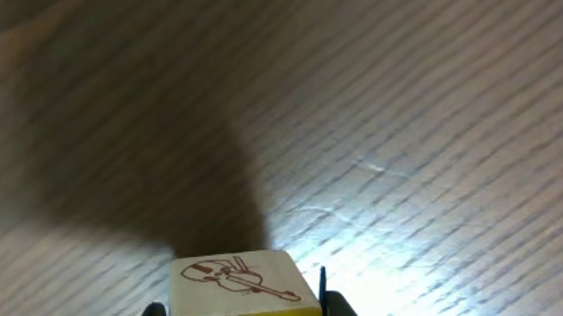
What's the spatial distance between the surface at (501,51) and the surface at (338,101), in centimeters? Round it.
4
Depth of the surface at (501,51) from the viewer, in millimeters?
126
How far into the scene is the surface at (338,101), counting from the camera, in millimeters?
124
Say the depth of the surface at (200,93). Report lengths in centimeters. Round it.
12
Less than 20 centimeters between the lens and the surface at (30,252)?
Yes
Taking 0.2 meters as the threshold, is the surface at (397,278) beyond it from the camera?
No
